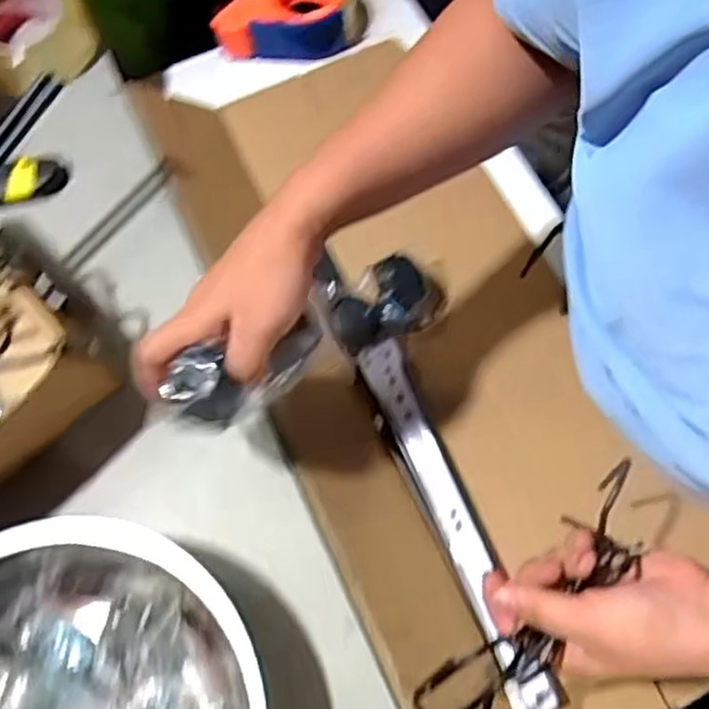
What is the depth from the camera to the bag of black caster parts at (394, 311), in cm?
64.1
